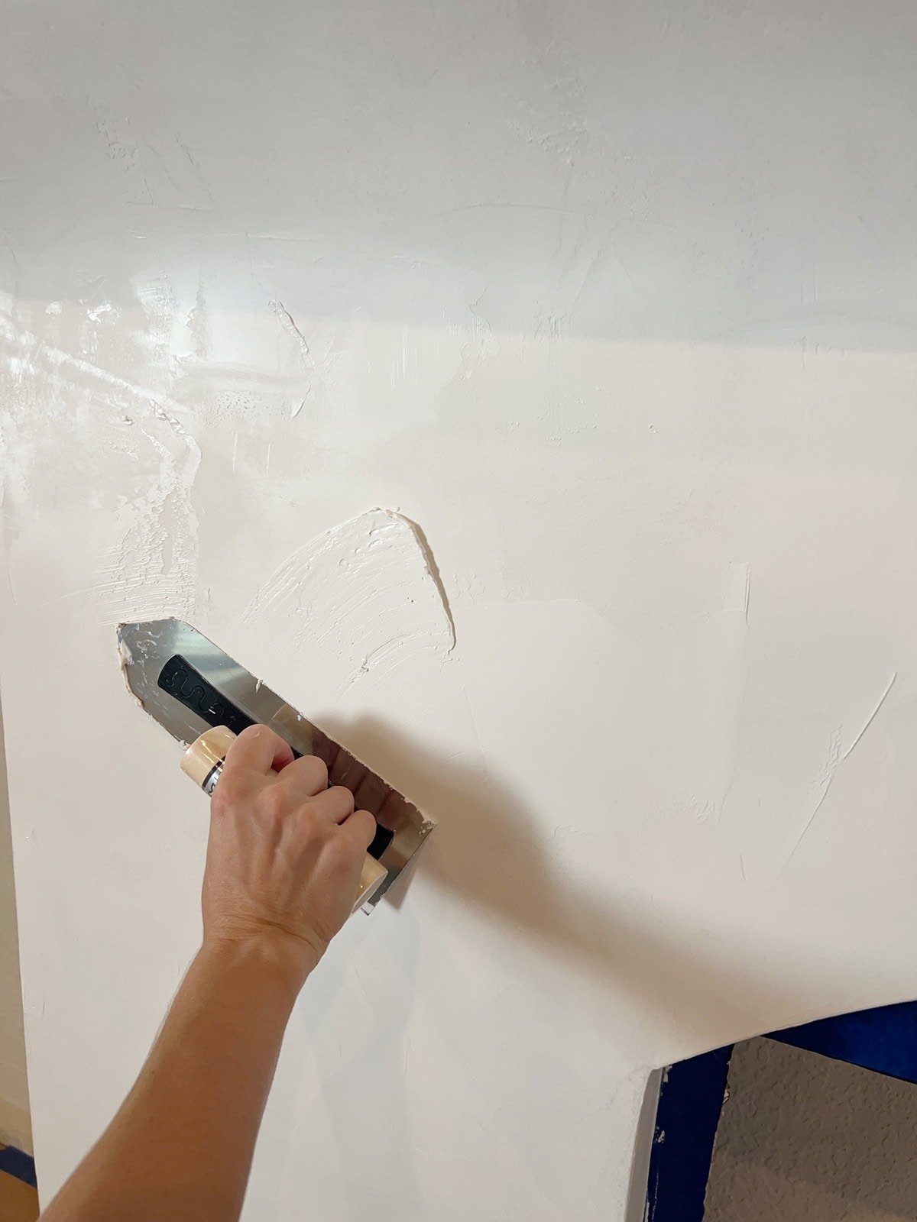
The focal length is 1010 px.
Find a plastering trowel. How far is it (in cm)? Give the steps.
Pixel: (242, 703)
Endpoints: (118, 629), (413, 852)
Size in pixels = sqrt((413 - 118)^2 + (852 - 629)^2) = 370 px
Physical size ≈ 22.1 cm
Depth = focal length * physical size / size in pixels = 1010 * 22.1 / 370 = 60.3 cm
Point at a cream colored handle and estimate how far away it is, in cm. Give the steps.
Pixel: (211, 773)
Endpoints: (191, 745), (377, 890)
Size in pixels = sqrt((377 - 191)^2 + (890 - 745)^2) = 236 px
Physical size ≈ 13.2 cm
Depth = focal length * physical size / size in pixels = 1010 * 13.2 / 236 = 56.5 cm
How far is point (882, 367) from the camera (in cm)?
44.9
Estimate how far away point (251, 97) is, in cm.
51.8
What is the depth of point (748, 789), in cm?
49.3
